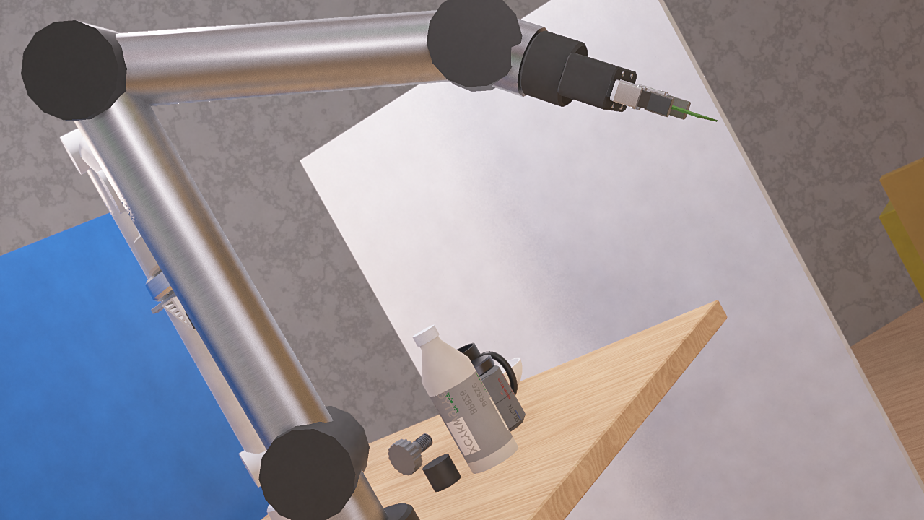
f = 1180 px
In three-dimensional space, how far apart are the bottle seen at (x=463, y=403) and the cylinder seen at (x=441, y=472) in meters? 0.09 m
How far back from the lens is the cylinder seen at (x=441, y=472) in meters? 1.42 m
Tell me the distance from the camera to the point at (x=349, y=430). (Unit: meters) 1.26 m
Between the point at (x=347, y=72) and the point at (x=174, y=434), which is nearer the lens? The point at (x=347, y=72)
